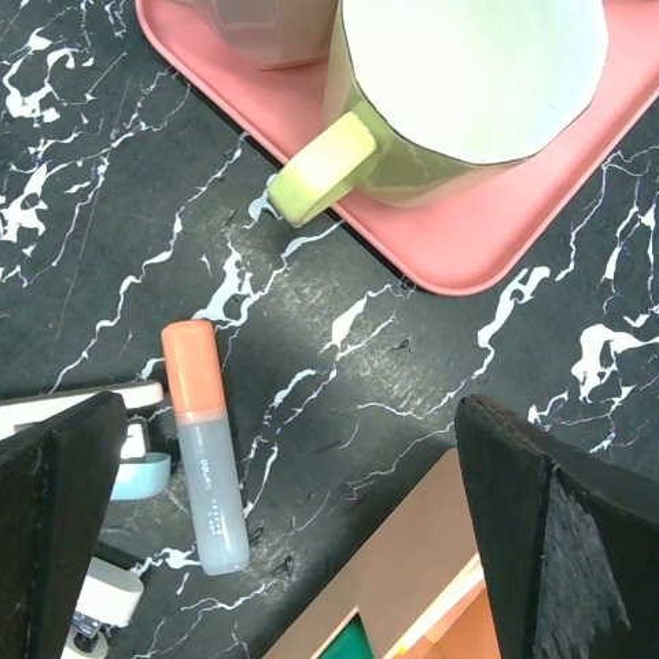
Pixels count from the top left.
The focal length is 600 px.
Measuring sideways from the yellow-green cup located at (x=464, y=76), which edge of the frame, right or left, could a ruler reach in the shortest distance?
Right
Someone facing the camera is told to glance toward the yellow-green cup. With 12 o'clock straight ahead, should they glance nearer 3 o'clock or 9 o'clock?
9 o'clock
